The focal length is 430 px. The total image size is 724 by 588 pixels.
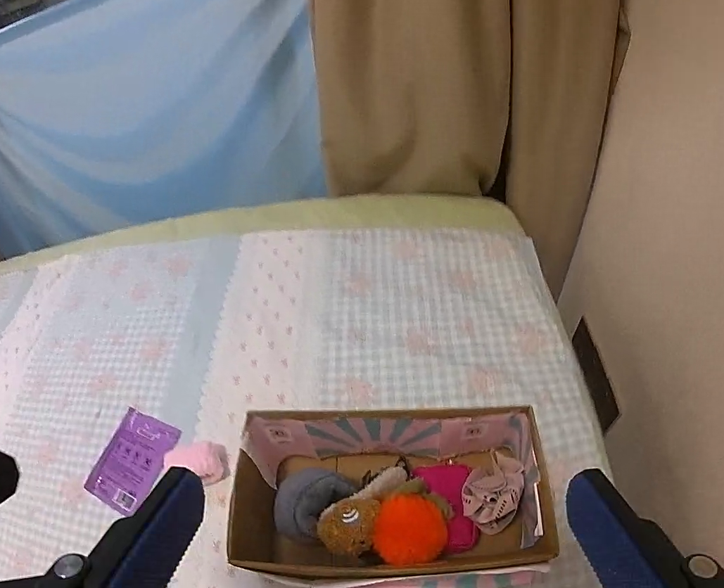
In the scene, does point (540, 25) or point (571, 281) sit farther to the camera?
point (571, 281)

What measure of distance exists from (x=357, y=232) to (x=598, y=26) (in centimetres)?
61.9

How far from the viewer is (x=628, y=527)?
0.228 feet

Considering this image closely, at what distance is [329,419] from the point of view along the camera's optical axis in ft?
1.489

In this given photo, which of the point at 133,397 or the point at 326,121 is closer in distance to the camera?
the point at 133,397

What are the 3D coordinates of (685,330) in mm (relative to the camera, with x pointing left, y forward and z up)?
(-483, 514, -40)

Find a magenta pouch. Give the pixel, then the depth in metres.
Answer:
(445, 486), 0.428 metres

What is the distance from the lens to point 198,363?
0.637m

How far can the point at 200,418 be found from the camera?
56.8 cm

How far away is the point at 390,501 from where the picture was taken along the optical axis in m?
0.390

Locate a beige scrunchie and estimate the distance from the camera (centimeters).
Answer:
(492, 493), 39.3 centimeters

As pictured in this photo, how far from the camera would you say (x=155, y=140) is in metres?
1.006

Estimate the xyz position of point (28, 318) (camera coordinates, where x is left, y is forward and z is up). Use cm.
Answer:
(74.7, 75.4, -2.7)

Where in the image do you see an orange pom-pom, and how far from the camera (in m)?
(409, 529), 0.365 m

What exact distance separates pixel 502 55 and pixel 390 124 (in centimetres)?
25.7

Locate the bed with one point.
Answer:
(353,321)

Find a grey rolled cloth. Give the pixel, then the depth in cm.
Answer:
(307, 496), 41.3 cm

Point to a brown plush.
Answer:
(346, 522)

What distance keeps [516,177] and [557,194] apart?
0.095 metres

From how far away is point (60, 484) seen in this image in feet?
1.613

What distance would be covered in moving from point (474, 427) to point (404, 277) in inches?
13.05

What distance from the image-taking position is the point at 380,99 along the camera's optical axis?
0.772 meters

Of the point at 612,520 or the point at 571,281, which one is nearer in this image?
the point at 612,520
